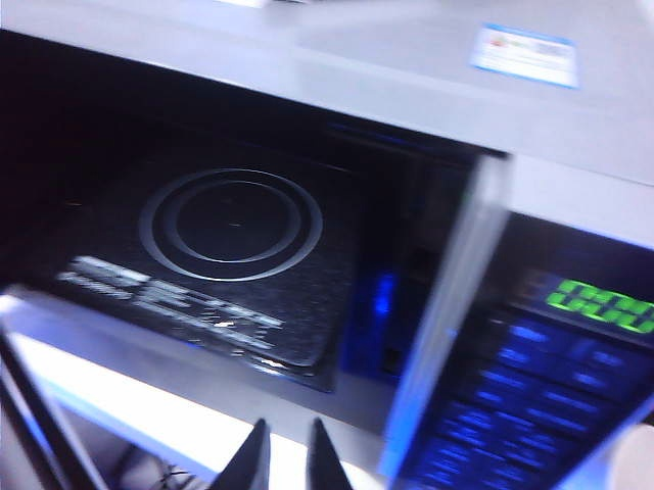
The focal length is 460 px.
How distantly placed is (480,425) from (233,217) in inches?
11.64

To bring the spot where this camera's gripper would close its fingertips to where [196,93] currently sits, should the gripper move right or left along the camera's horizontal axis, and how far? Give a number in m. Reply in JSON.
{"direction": "left", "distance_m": 0.046}

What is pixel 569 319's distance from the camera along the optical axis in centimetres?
15.8

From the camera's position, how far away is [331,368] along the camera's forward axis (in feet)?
1.095

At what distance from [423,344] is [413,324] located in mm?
32

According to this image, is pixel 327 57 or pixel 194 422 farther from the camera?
pixel 194 422

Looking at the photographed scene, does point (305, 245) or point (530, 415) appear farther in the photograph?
point (305, 245)

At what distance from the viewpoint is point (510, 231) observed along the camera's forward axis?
144 millimetres

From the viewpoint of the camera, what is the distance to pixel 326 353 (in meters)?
0.342

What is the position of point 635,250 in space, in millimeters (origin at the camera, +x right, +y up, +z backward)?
(87, -2, -134)

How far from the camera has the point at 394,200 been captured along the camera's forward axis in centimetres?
19.3

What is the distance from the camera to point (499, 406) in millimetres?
203

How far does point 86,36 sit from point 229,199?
0.265 meters

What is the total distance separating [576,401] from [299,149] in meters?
0.149

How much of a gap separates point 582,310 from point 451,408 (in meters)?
0.089

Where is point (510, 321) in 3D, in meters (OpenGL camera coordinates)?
(0.064, -0.028, -0.169)

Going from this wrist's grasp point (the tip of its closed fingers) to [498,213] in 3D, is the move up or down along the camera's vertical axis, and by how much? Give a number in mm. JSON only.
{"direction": "up", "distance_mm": 46}

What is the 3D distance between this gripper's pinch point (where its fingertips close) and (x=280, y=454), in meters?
0.267

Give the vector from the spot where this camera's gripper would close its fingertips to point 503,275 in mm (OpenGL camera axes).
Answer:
(66, 27, -60)

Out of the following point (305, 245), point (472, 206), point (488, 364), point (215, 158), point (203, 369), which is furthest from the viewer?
point (215, 158)

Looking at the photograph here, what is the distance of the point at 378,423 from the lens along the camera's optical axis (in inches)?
12.74

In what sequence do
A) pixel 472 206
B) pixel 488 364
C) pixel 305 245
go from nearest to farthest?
1. pixel 472 206
2. pixel 488 364
3. pixel 305 245

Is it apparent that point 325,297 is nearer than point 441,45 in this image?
No

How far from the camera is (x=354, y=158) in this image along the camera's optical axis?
0.185 meters

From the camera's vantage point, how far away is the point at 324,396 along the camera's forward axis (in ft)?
1.082

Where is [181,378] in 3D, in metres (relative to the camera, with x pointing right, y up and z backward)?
(-0.120, -0.106, -0.368)

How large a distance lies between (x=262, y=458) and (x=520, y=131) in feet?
0.461
